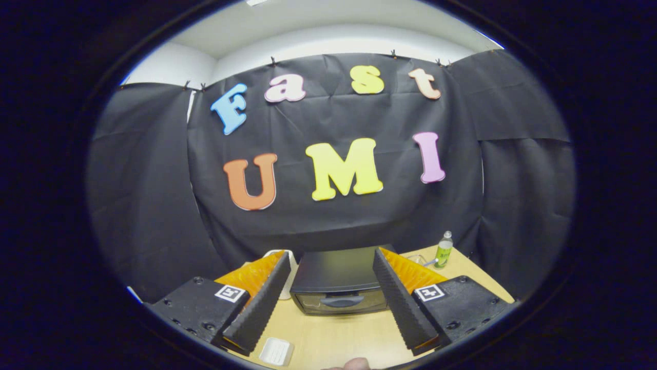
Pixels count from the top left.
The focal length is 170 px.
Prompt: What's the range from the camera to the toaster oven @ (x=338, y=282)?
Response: 37.2 centimetres.

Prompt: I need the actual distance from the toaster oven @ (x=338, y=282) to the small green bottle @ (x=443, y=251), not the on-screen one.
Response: 43.8 centimetres.

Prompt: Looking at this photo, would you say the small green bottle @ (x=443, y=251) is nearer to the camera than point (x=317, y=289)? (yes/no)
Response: No.

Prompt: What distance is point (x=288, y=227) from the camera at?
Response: 80.0 centimetres.

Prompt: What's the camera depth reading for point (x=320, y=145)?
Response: 82.5 centimetres.

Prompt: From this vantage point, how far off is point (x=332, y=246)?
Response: 80.9 centimetres.

